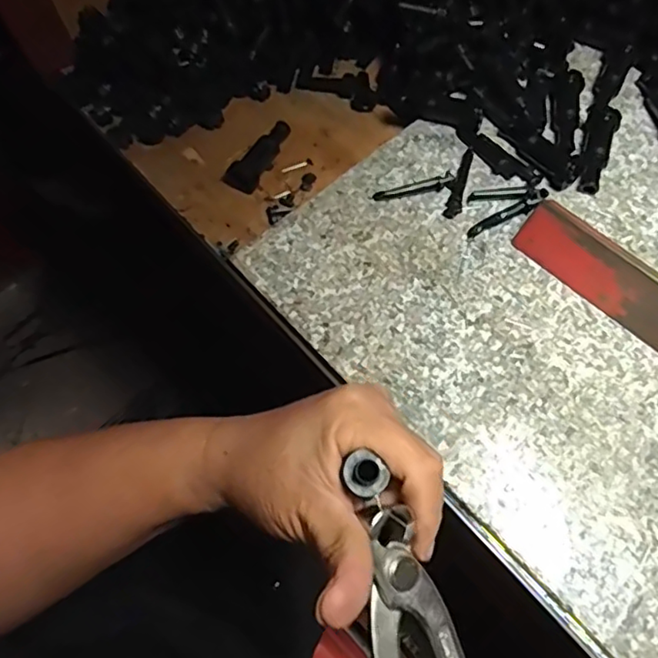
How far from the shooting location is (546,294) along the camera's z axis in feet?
1.277

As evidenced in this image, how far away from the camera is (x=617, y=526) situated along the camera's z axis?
1.083 ft

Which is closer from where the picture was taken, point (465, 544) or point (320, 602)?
point (320, 602)

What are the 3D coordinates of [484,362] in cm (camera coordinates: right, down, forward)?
(9.9, 2.1, 37.2)

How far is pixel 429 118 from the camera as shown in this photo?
1.469 ft

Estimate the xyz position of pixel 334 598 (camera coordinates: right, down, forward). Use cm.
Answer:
(0.3, 8.8, 20.2)

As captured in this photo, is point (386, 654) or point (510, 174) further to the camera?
point (510, 174)

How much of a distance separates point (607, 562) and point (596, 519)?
2.2 cm

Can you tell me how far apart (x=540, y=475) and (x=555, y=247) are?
0.149 m

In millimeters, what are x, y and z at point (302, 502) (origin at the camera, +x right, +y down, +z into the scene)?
(-9, 68, 243)

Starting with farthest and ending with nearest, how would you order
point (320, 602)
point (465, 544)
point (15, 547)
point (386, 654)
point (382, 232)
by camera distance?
point (465, 544), point (382, 232), point (15, 547), point (386, 654), point (320, 602)

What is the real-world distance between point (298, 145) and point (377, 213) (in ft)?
0.349

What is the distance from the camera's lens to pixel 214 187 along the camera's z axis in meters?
0.470

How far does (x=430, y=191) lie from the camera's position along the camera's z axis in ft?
1.397

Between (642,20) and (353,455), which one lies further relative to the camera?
(642,20)

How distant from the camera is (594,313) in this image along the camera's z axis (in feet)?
1.256

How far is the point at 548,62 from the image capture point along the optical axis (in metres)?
0.452

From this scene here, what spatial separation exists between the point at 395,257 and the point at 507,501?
170mm

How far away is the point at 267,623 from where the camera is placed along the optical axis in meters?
0.425

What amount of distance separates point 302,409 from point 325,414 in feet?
0.051

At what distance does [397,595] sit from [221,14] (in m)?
0.446

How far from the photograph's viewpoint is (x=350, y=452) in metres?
0.241

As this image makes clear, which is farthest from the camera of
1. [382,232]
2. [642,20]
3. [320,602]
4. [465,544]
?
[465,544]
